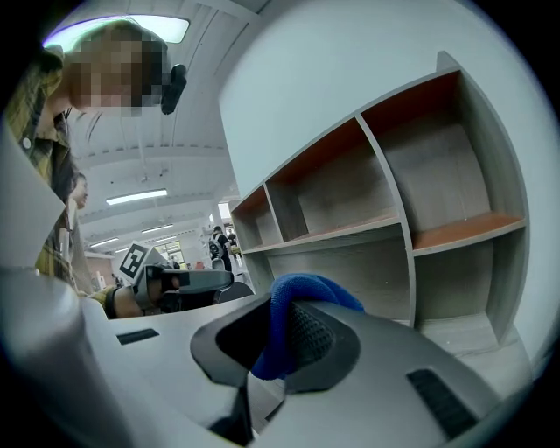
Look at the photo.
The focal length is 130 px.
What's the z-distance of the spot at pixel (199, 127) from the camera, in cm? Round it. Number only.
151

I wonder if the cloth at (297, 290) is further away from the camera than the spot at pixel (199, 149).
no

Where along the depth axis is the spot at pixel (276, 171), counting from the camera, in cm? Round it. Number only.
37

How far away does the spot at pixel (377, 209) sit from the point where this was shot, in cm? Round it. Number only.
31

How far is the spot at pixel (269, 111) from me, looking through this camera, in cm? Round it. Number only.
50

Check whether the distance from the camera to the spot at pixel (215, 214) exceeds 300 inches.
no

